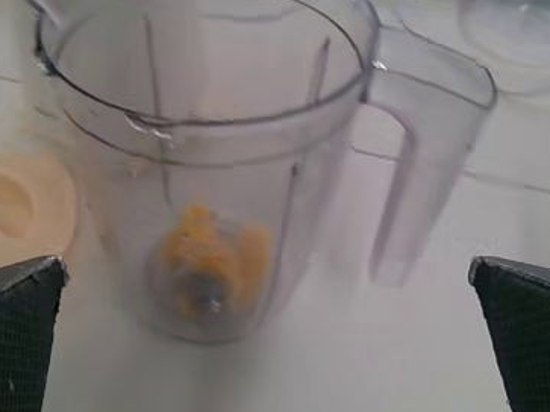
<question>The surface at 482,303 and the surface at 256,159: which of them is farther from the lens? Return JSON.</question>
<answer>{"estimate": "surface at 256,159"}</answer>
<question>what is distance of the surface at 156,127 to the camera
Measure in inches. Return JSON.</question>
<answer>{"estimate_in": 7.1}</answer>
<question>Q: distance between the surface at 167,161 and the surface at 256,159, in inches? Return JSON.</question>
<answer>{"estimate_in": 1.1}</answer>
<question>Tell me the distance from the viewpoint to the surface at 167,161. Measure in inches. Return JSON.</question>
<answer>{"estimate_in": 7.5}</answer>
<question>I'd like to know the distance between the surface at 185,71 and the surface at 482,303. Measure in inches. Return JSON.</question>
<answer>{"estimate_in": 8.7}</answer>
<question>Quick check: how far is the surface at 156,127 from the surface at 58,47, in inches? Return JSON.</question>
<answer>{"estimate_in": 2.8}</answer>
